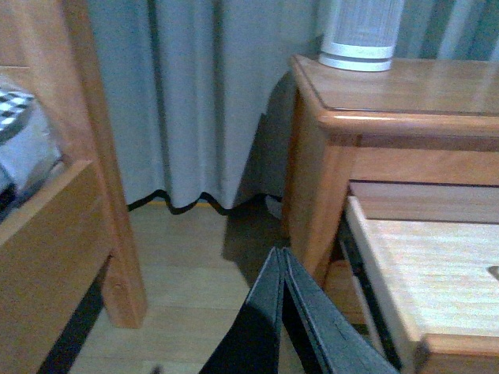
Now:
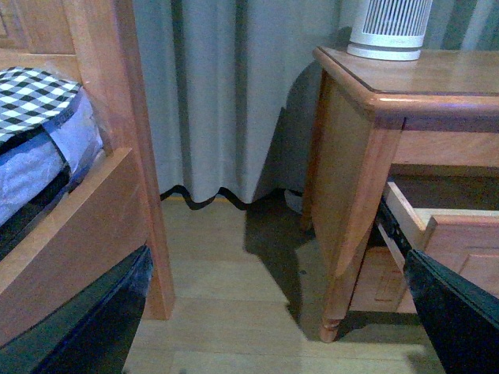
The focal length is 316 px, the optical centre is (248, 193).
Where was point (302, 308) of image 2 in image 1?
hidden
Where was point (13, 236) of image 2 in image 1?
out of view
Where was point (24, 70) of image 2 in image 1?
out of view
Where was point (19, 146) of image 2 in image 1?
out of view
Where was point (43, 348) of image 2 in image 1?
on the gripper
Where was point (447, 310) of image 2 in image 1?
on the gripper
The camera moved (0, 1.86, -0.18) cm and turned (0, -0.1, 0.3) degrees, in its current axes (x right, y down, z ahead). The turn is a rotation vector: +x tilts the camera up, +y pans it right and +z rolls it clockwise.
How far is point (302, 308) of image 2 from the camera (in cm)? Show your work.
Same point in image 1: hidden, so can't triangulate
Depth ≈ 68.6 cm
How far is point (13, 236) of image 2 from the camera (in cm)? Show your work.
Same point in image 1: out of view, so can't triangulate
Depth ≈ 27.5 cm
